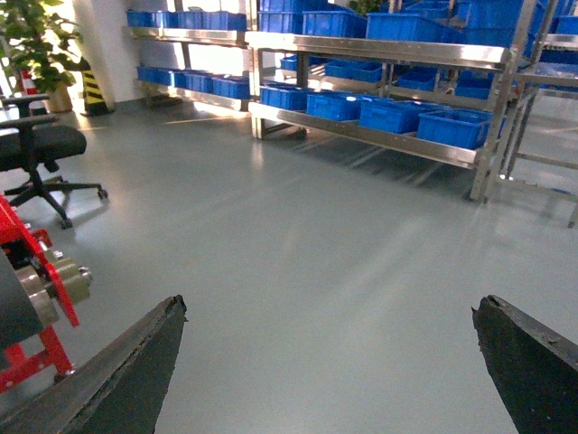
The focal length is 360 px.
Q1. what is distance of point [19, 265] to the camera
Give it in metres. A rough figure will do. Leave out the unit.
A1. 0.53

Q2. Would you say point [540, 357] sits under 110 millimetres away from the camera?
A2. yes

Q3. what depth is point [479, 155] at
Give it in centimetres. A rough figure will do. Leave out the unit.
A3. 218

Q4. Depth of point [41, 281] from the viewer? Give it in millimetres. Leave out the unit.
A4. 487

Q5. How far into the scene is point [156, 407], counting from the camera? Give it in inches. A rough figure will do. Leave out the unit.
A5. 3

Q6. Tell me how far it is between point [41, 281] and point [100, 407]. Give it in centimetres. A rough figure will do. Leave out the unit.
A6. 52

